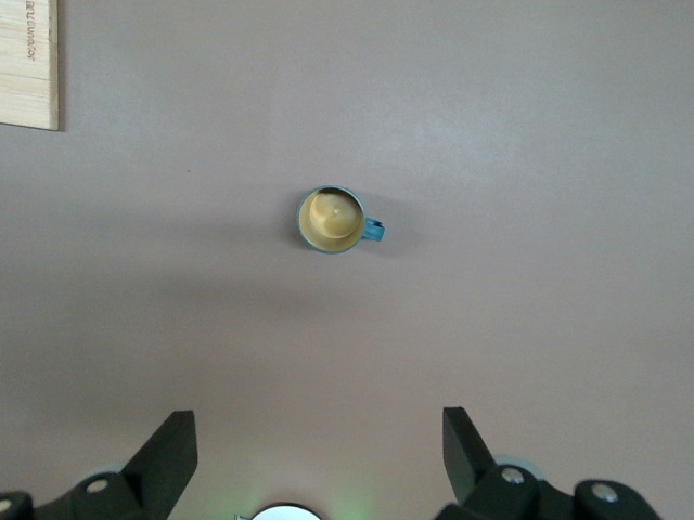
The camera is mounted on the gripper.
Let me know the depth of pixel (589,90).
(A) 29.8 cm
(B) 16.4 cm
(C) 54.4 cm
(C)
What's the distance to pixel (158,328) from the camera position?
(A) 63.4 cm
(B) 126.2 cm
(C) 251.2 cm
(A)
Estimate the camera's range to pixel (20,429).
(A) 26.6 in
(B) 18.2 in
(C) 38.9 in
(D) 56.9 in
(A)
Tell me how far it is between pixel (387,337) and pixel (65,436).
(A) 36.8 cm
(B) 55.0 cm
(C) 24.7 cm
(B)
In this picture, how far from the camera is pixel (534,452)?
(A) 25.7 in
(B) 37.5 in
(A)
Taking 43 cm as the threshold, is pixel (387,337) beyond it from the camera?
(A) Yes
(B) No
(A)
